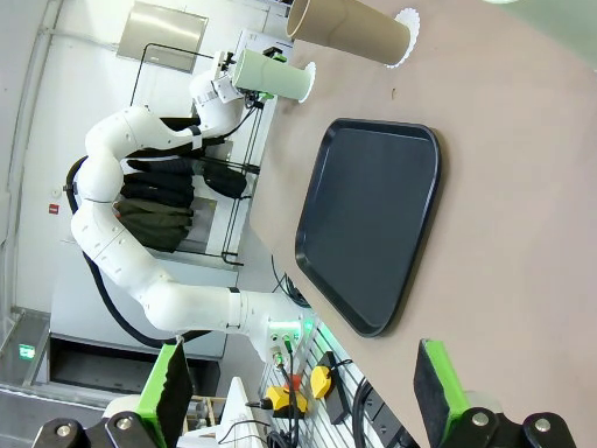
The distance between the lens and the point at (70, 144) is 3799 mm.
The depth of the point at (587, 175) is 271 mm.
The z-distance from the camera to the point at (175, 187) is 3920 mm.
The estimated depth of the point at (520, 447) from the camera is 87 mm.
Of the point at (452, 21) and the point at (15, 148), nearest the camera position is the point at (452, 21).
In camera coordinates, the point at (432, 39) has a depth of 494 mm.
